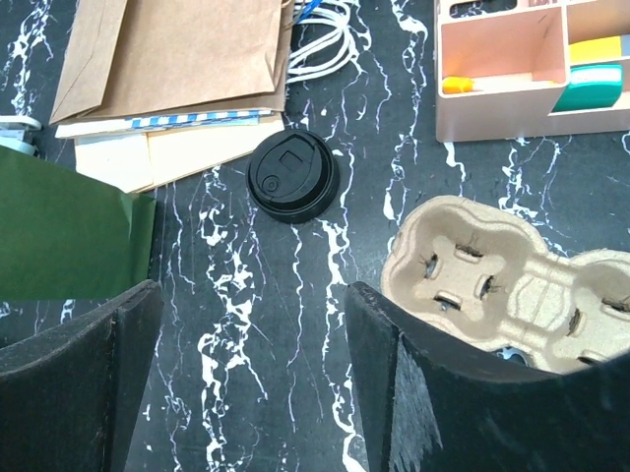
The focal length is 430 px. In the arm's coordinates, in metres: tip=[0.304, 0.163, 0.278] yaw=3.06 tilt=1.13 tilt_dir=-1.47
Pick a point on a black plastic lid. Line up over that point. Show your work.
Black plastic lid: at (293, 166)
Where the gripper would land: (363, 318)
Gap right in the picture ≈ -0.051 m
Gap up in the picture ≈ 0.141 m
Picture right, in the arm's axes = (cos(yaw), sin(yaw)) = (cos(3.06), sin(3.06)) = (-0.997, 0.082)
Picture up, in the arm's axes = (-sin(yaw), cos(yaw)) = (-0.082, -0.997)
Move = gap right * picture right + gap up * picture up = -0.051 * (-0.997, 0.082) + 0.141 * (-0.082, -0.997) = (0.039, -0.145) m
Target = tip + move = (0.304, 0.163) + (0.039, -0.145) = (0.343, 0.018) m
Distance to move = sqrt(0.039^2 + (-0.145)^2) = 0.150 m
Lined up to begin with (within 0.02 m)? 0.150 >= 0.02, so no
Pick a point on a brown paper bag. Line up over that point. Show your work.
Brown paper bag: at (159, 54)
Where the gripper would land: (363, 318)
Gap right in the picture ≈ -0.202 m
Gap up in the picture ≈ 0.296 m
Picture right, in the arm's axes = (cos(yaw), sin(yaw)) = (cos(3.06), sin(3.06)) = (-0.997, 0.082)
Picture up, in the arm's axes = (-sin(yaw), cos(yaw)) = (-0.082, -0.997)
Move = gap right * picture right + gap up * picture up = -0.202 * (-0.997, 0.082) + 0.296 * (-0.082, -0.997) = (0.177, -0.312) m
Target = tip + move = (0.304, 0.163) + (0.177, -0.312) = (0.481, -0.149) m
Distance to move = sqrt(0.177^2 + (-0.312)^2) = 0.359 m
Lined up to begin with (within 0.02 m)? 0.359 >= 0.02, so no
